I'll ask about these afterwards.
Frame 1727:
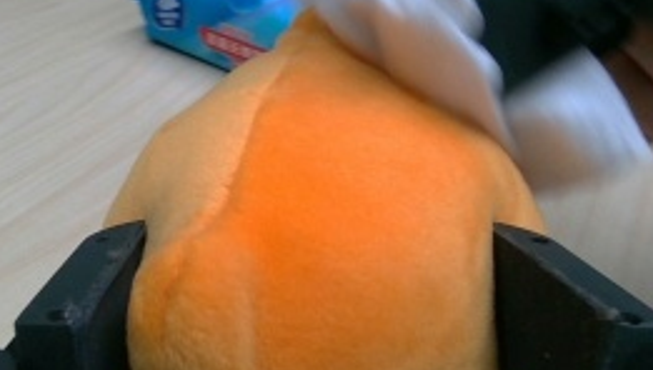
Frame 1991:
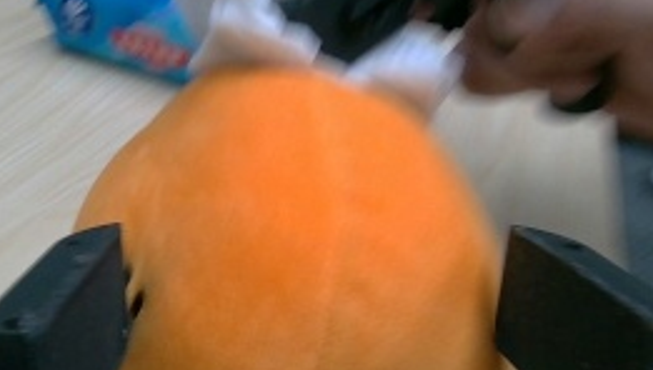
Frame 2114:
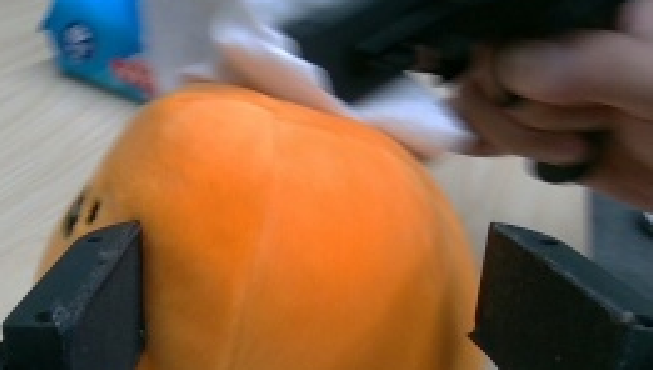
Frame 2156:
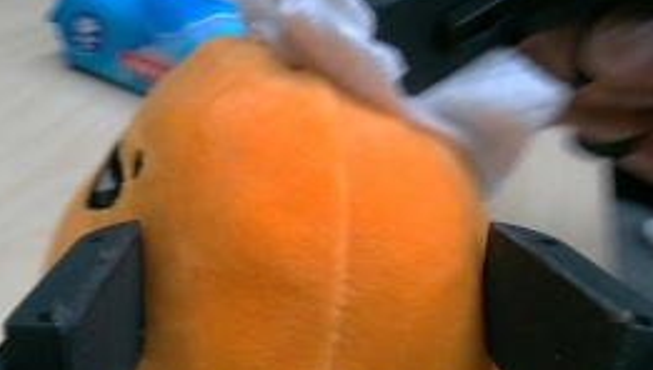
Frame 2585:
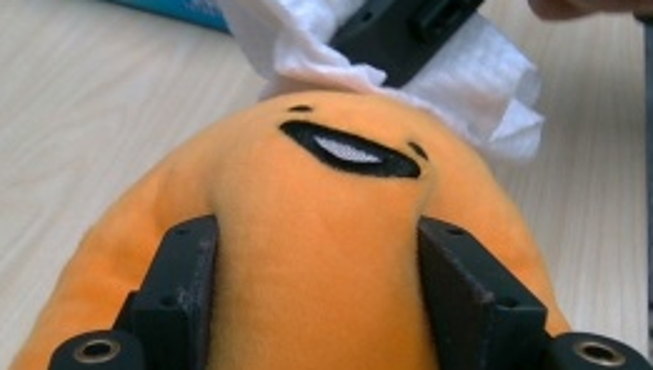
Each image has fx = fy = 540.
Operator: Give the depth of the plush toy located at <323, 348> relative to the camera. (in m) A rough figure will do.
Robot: 0.08
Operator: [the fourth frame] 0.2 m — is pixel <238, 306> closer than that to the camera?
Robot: Yes.
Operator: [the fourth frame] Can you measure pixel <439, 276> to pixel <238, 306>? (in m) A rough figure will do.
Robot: 0.03
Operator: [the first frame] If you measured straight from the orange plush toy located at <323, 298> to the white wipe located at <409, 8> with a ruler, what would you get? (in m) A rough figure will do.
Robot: 0.05
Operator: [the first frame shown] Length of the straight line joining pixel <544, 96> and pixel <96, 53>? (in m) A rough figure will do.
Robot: 0.35
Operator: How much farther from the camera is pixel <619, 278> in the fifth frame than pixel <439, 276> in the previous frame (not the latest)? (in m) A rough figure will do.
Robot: 0.12
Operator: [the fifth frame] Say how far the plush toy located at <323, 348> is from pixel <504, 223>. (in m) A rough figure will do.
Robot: 0.05
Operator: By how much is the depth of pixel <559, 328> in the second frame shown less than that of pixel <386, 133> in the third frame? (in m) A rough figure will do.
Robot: 0.05
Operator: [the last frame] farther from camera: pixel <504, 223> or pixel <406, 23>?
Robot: pixel <406, 23>
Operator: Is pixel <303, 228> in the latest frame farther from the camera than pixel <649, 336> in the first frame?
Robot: Yes.
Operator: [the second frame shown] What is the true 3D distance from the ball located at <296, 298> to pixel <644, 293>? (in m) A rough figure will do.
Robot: 0.05
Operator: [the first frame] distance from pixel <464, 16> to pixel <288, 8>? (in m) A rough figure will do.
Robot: 0.25
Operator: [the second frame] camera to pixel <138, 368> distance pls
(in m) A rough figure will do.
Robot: 0.08
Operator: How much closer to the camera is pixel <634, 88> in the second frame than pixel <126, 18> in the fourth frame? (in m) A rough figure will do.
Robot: 0.12
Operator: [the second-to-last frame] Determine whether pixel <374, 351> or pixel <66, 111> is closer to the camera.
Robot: pixel <374, 351>
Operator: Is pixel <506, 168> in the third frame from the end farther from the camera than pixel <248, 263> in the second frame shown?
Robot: Yes.
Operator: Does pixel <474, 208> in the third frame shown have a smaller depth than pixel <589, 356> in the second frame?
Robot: No.
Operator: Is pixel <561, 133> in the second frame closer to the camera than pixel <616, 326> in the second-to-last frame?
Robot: No.
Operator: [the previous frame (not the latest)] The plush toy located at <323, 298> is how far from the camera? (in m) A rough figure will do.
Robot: 0.09
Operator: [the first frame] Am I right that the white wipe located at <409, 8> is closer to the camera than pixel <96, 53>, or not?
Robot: Yes.
